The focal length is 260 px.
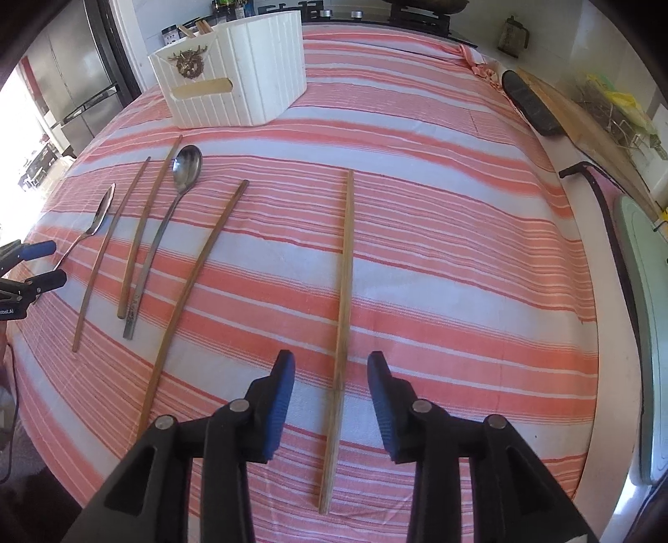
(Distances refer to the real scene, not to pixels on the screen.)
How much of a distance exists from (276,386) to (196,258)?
12.2cm

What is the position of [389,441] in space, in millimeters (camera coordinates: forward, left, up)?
(72, -20, -50)

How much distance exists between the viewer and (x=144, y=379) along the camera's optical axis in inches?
5.11

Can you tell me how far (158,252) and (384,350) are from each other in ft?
0.59

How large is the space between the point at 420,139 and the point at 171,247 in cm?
24.5

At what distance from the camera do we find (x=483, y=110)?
245 mm

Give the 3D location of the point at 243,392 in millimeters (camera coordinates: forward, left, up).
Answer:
(129, 48, -58)

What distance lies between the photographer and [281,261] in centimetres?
16.3

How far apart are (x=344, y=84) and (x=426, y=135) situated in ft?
0.51

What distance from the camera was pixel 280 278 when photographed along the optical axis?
0.16m

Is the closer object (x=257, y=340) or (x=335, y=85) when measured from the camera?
(x=257, y=340)

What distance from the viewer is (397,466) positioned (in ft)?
0.36

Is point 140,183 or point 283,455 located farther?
point 140,183

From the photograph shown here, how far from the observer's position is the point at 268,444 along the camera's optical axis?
0.07 meters

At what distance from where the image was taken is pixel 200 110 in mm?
216

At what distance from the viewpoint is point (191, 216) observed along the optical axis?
181 millimetres

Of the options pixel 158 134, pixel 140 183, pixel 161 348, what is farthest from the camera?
pixel 158 134
